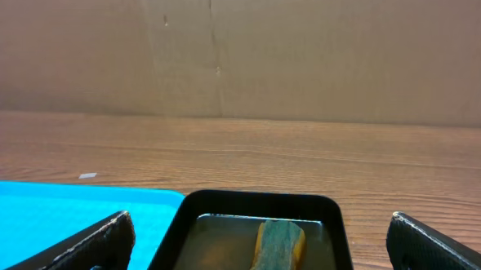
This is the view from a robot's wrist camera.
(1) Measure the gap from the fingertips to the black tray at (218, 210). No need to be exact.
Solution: Around 27 centimetres
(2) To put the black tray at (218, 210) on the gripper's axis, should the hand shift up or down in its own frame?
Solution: Down
